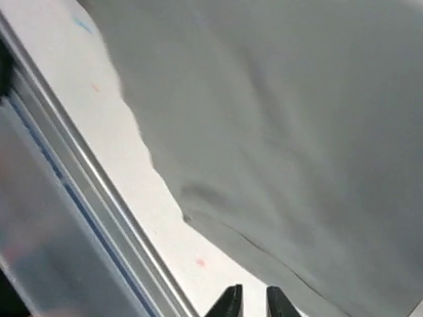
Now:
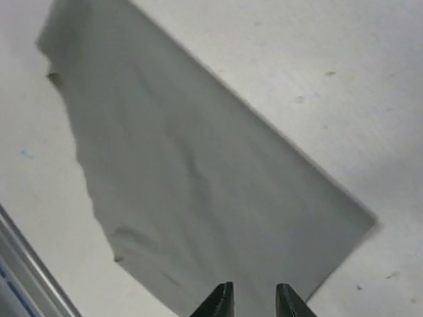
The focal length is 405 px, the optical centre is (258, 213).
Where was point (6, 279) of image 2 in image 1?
[63, 181]
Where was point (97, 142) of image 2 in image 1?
[183, 11]
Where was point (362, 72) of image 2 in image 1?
out of view
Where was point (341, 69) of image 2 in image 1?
out of view
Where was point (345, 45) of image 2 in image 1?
out of view
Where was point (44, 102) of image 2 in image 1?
out of view
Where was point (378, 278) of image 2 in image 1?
out of view
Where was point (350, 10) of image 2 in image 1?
out of view
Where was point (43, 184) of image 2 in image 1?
[103, 70]
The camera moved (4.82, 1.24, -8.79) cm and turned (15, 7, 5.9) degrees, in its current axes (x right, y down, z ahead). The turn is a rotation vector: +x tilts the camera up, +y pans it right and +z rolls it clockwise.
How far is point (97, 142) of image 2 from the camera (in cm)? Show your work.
Match in image 1: (183, 11)
Lens distortion: small
Without the rotation = (183, 11) rotated by (-15, -7, -5.9) degrees = (125, 137)
Parallax in x = 125 − 97 = 28 px
Pixels from centre = 125 − 258 = -133 px
Depth = (focal length × move right − pixels from centre × move ahead) ÷ parallax = (405 × 4.82 − (-133) × (-8.79)) ÷ 28 = (1952.1 − 1169.07) ÷ 28 = 783.03 ÷ 28 = 28.0 cm
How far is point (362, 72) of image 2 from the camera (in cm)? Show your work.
Match in image 1: out of view, so can't triangulate
Depth ≈ 17.6 cm
